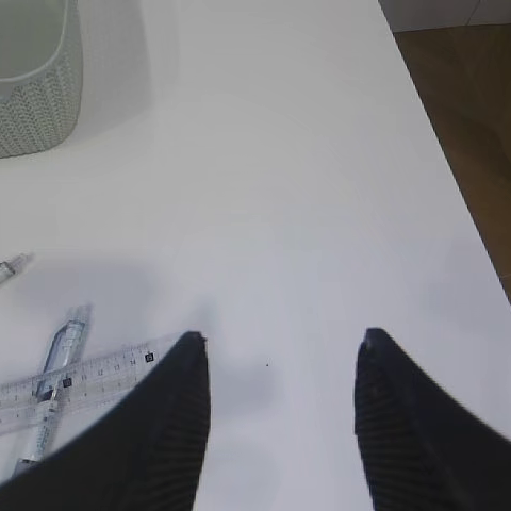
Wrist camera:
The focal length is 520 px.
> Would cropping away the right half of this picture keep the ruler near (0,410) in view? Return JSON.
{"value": "yes"}
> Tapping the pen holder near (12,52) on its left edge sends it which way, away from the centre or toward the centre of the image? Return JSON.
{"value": "toward the centre"}
